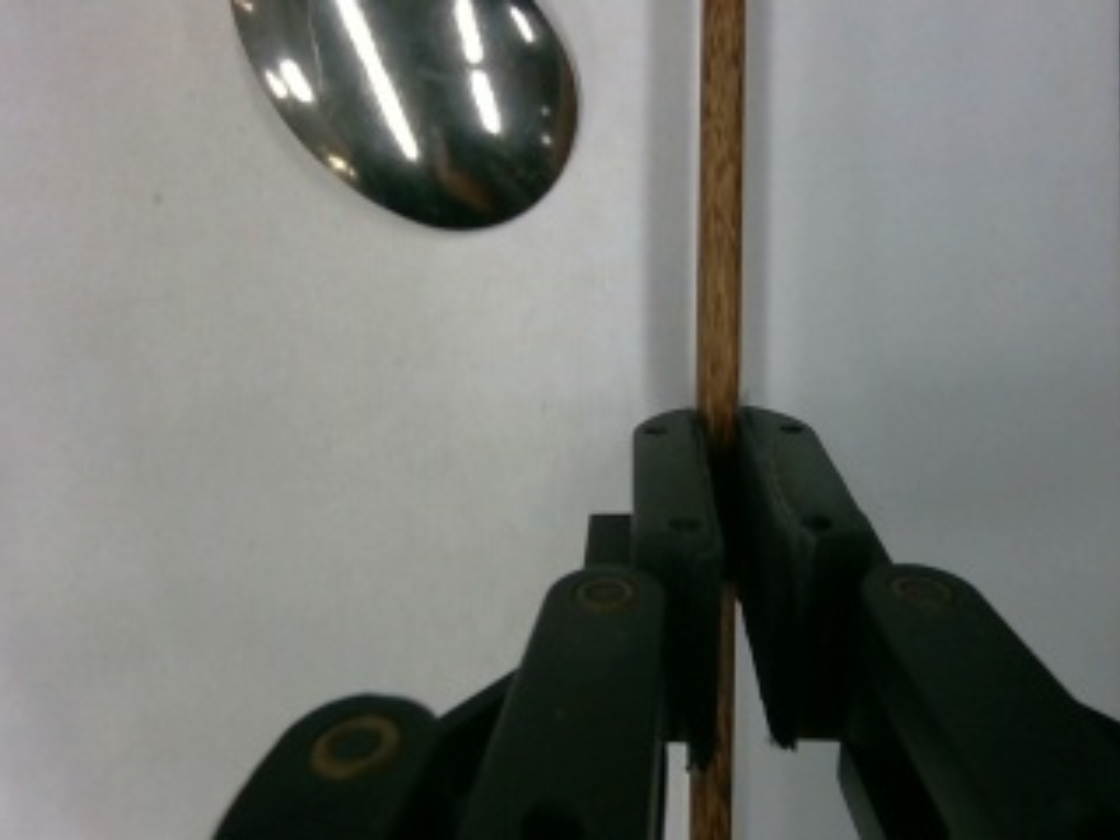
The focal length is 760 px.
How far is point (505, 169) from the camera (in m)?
0.112
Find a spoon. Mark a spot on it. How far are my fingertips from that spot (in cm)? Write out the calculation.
Where the fingertips would meet: pixel (719, 470), depth ≈ 11.4 cm
Spoon: pixel (421, 89), depth ≈ 11.0 cm
Forward = object depth - fingertip depth = 11.0 - 11.4 = -0.4 cm
Right of the fingertips ≈ -4.3 cm
Down from the fingertips ≈ -5.5 cm
Distance = sqrt(forward^2 + right^2 + down^2) = sqrt((-0.4)^2 + (-4.3)^2 + (-5.5)^2) = 7.0 cm
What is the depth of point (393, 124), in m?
0.111
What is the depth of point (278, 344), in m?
0.118
